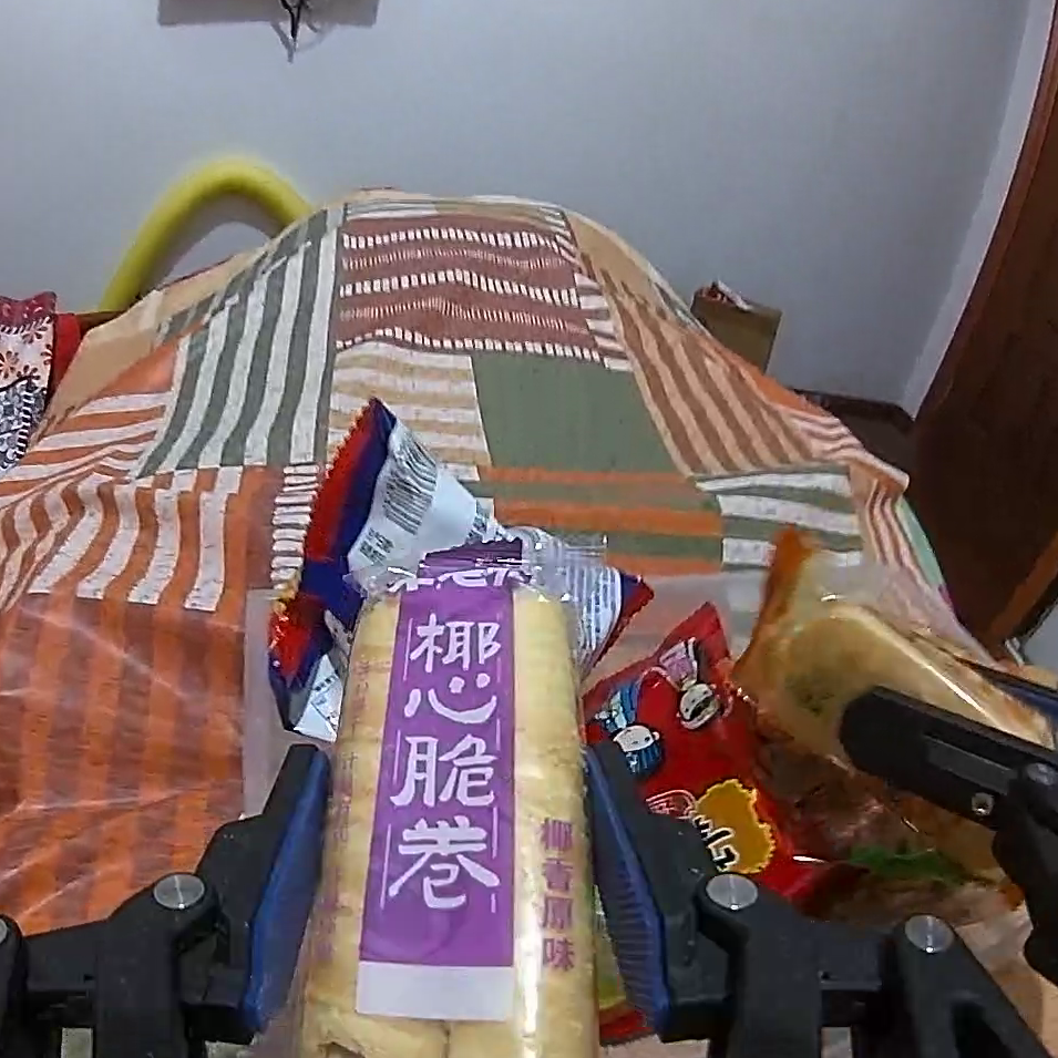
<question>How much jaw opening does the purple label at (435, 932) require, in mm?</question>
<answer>20 mm.</answer>
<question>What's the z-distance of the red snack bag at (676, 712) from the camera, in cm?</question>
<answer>19.0 cm.</answer>
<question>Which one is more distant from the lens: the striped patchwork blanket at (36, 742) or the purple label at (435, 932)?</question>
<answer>The striped patchwork blanket.</answer>
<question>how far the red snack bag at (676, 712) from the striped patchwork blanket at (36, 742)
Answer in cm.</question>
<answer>22.1 cm.</answer>
